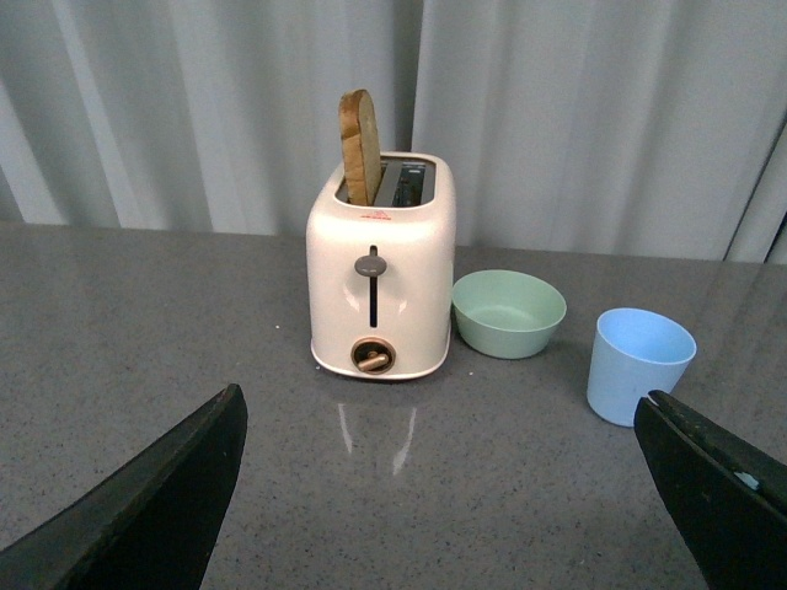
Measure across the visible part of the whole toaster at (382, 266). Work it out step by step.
Real size ≈ 12.2 cm
Edges: (308, 266), (453, 266)
Size in the image = 453 - 308 = 145 px
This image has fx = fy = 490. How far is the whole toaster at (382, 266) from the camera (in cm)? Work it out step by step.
Distance from the camera = focal length · real size / size in the image = 490 · 12.2 / 145 = 41.2 cm
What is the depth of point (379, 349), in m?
0.427
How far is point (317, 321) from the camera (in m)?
0.440
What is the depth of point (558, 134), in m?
0.634
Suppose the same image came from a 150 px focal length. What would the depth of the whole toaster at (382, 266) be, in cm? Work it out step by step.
Distance from the camera = focal length · real size / size in the image = 150 · 12.2 / 145 = 12.6 cm
